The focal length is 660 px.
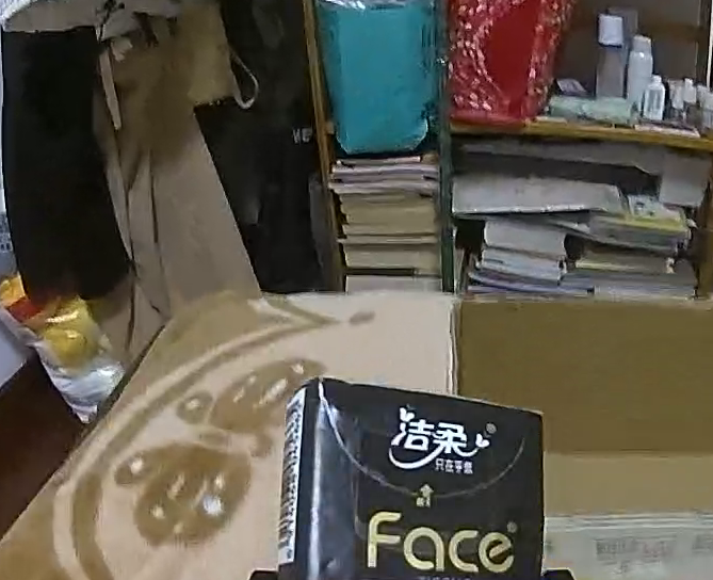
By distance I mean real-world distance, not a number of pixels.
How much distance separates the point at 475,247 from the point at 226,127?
49.9cm

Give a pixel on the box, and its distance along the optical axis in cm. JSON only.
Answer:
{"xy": [699, 406], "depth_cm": 34.2}

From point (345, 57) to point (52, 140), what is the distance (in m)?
0.460

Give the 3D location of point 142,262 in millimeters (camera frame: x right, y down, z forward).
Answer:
(-372, -57, 1112)

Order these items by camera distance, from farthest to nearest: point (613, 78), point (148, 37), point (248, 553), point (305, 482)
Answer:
point (613, 78)
point (148, 37)
point (248, 553)
point (305, 482)

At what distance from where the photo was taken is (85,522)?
1.280 ft

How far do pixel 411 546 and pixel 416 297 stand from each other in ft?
1.601

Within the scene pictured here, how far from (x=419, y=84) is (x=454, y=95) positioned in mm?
65

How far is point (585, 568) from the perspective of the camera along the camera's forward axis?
0.214m

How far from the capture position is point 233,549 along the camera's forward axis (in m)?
0.346

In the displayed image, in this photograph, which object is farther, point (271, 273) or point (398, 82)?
point (271, 273)

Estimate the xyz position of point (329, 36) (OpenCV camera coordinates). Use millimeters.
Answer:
(-47, -400, 982)

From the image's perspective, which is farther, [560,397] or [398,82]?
[398,82]

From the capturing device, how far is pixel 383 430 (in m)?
0.108

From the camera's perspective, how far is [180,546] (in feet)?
1.169

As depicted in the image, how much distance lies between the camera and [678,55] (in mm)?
1096

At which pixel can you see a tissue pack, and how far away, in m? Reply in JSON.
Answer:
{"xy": [411, 566], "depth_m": 0.098}

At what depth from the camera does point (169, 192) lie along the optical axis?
108.4 cm

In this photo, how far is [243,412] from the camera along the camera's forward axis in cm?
47.0
